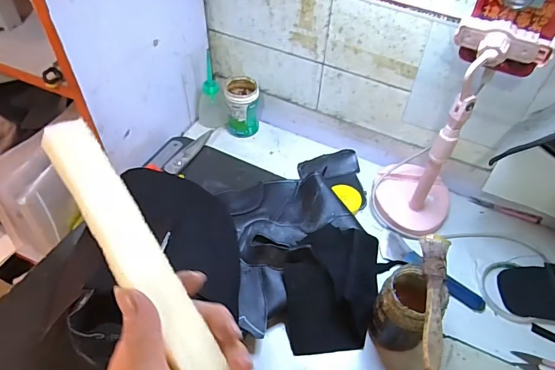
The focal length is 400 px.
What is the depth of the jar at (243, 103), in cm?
63.3
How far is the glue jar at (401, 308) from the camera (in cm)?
43.5
